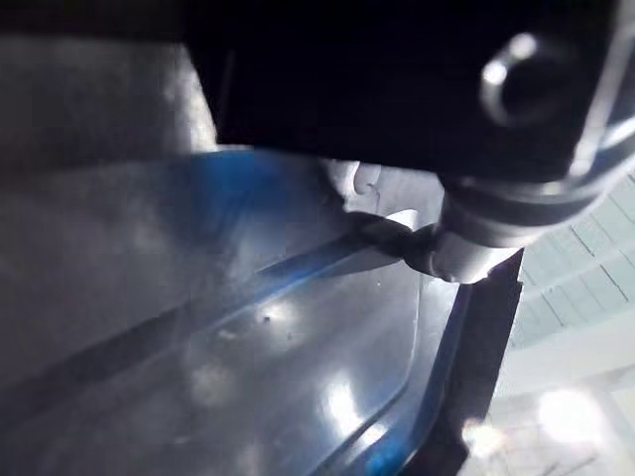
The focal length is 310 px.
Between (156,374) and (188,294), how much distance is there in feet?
0.118

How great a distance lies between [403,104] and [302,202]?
49 mm

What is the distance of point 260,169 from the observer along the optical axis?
0.080m

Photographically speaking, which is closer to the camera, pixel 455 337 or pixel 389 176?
pixel 389 176

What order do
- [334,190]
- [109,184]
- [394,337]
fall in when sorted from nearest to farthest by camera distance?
[109,184]
[334,190]
[394,337]

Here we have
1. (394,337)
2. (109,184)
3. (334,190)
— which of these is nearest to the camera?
(109,184)

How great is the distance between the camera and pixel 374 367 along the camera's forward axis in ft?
0.551

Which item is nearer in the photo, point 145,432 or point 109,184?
point 109,184

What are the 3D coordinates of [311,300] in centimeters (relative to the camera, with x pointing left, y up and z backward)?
(0.6, -1.6, -11.2)

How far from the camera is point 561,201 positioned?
53 millimetres

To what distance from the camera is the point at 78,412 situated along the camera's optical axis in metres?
0.104

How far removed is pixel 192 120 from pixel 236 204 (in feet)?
0.070

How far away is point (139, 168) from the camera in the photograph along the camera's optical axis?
6.6 centimetres

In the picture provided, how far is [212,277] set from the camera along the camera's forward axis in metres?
0.085

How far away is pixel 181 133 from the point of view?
6.8cm

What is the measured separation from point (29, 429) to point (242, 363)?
0.227ft

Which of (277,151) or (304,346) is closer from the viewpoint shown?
(277,151)

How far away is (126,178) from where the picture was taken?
0.065 m

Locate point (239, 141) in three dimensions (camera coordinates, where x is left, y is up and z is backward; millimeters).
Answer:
(21, 28, -73)

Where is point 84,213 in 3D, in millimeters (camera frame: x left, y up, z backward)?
(50, 9, -63)

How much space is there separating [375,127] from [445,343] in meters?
0.180

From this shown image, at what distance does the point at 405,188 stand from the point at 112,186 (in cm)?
9.1

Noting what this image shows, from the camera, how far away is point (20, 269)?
0.200 ft
